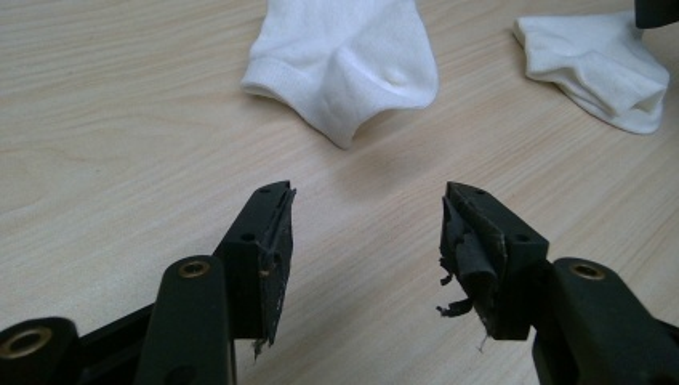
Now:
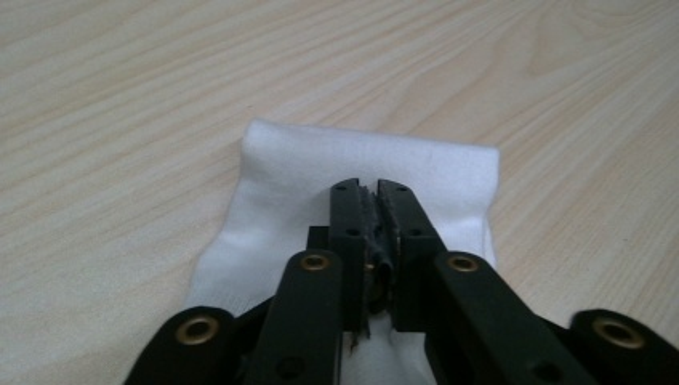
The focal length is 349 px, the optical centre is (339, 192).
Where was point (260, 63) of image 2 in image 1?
out of view
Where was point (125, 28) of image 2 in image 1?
out of view
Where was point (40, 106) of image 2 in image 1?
out of view
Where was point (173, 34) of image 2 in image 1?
out of view
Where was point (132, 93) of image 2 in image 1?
out of view
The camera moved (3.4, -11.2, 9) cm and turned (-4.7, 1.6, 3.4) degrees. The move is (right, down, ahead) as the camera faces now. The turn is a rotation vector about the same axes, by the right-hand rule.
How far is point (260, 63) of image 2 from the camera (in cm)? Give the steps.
Same point in image 1: out of view, so can't triangulate
Depth by eye ~ 14.7 cm
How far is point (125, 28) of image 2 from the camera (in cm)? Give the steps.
Same point in image 1: out of view, so can't triangulate
Depth by eye ~ 14.4 cm
